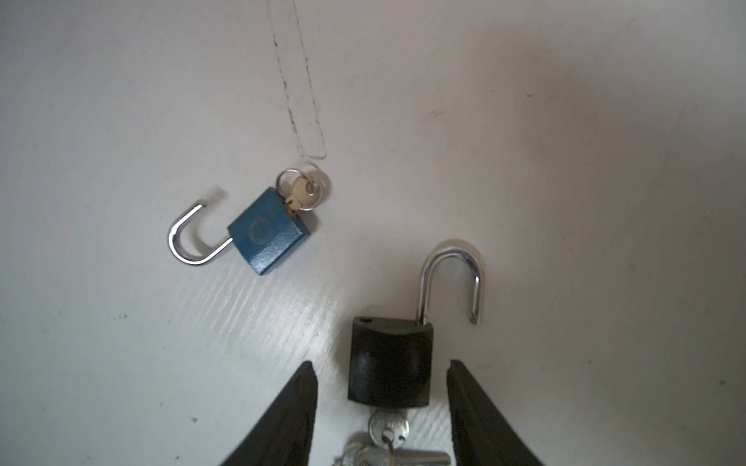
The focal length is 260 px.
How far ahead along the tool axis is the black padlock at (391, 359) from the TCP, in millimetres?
6 millimetres

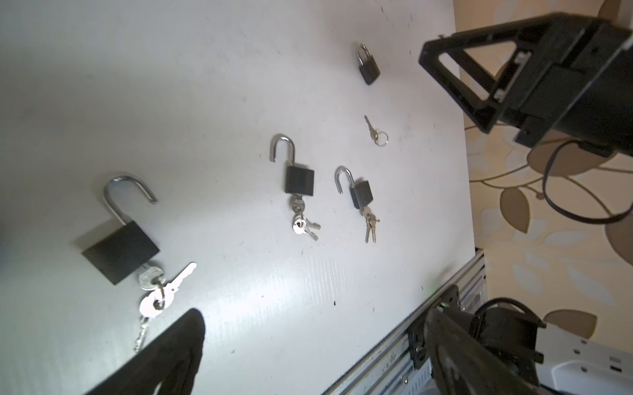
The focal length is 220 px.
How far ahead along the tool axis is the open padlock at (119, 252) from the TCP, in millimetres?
58 millimetres

